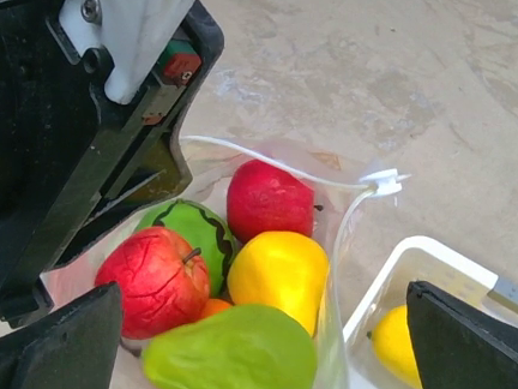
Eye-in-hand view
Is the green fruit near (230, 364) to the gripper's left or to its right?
left
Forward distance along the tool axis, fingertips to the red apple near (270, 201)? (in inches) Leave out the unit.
6.9
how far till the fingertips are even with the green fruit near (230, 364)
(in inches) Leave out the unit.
1.6
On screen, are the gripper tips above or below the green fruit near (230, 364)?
above
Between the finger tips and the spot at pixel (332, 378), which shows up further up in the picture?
the finger tips
